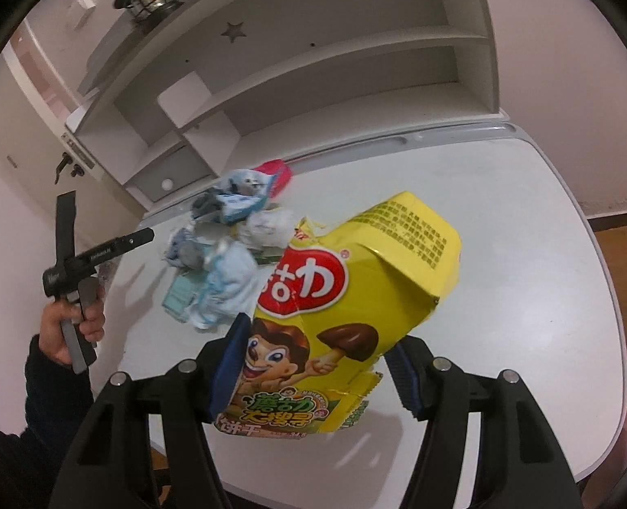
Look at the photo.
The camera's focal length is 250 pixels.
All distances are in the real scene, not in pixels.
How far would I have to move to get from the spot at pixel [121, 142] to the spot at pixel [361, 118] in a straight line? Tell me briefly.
Straight line: 544 mm.

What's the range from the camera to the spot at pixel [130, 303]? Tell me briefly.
About 348 mm from the camera.

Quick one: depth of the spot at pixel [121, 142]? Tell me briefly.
Around 424 mm.

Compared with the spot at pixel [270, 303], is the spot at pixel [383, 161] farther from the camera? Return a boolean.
true

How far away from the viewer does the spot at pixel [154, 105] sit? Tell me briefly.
Somewhere near 411 mm.

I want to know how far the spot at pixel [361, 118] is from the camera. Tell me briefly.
Around 361 mm.

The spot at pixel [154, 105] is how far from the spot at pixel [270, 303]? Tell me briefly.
Roughly 599 mm in a straight line.

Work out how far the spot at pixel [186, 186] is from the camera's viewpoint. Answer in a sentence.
I'd say 468 mm.

